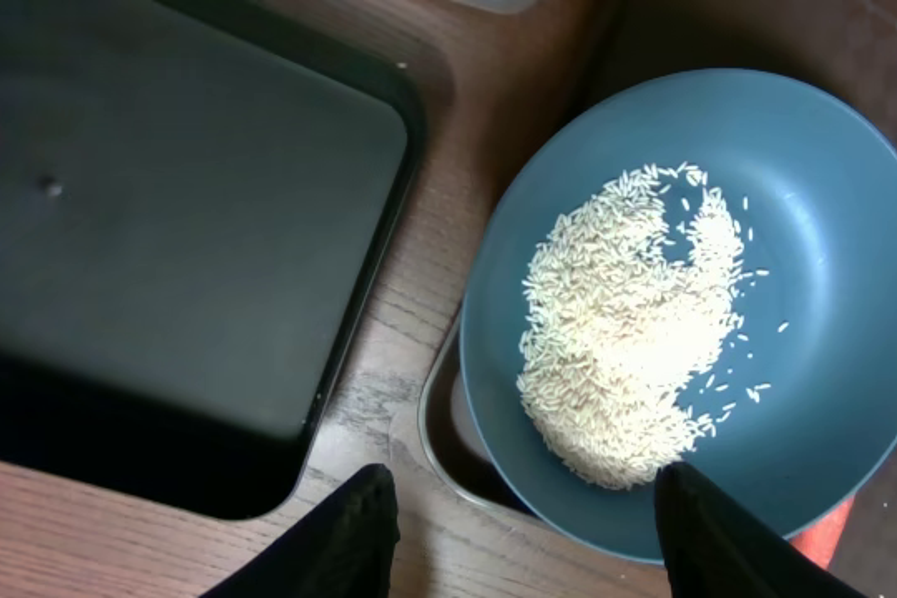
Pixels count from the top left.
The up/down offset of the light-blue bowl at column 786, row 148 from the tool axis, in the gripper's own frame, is 3.0 centimetres up.
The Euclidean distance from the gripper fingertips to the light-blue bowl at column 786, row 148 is 19.7 centimetres.
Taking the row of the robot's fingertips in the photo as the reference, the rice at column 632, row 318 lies above it.
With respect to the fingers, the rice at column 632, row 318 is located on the right.
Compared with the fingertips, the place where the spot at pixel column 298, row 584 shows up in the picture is lower.
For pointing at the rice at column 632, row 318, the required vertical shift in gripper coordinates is down.
